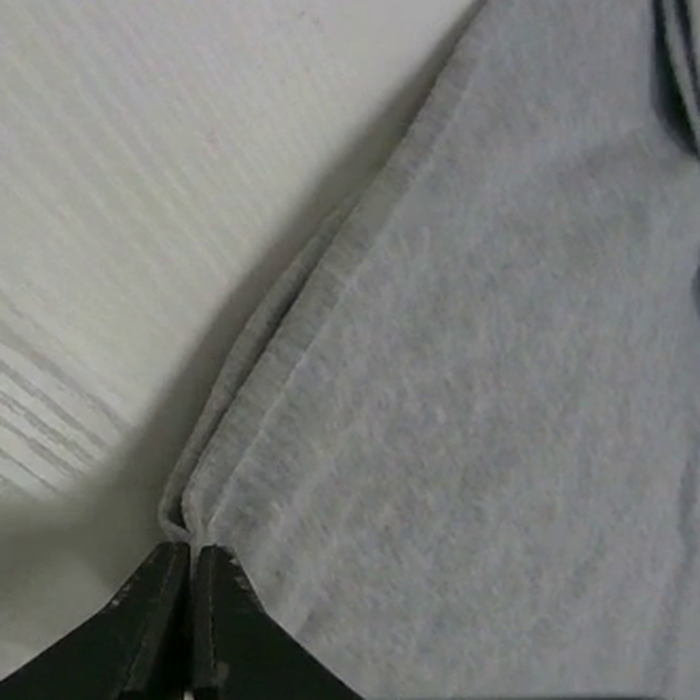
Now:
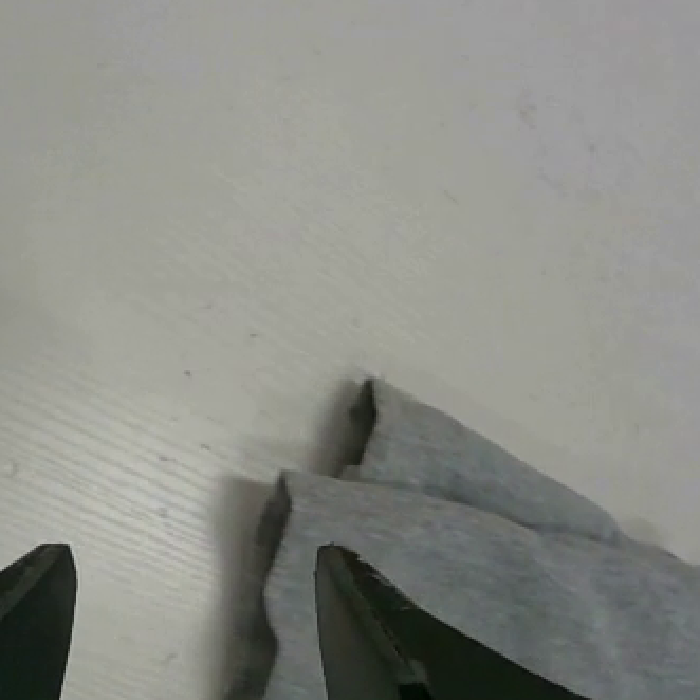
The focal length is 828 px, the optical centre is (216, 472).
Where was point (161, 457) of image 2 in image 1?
hidden
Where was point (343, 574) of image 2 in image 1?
on the gripper
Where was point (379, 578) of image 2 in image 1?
on the gripper
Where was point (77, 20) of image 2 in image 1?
out of view
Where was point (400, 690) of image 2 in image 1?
on the gripper
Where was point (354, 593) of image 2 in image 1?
on the gripper
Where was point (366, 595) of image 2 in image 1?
on the gripper
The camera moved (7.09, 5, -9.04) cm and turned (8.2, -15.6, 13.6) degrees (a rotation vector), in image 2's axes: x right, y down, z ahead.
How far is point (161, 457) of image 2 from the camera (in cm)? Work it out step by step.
Same point in image 1: hidden, so can't triangulate
Depth by eye ≈ 25.9 cm
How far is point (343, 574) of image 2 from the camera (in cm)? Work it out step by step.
Same point in image 1: it moves with the camera, so can't triangulate
Depth by eye ≈ 12.7 cm
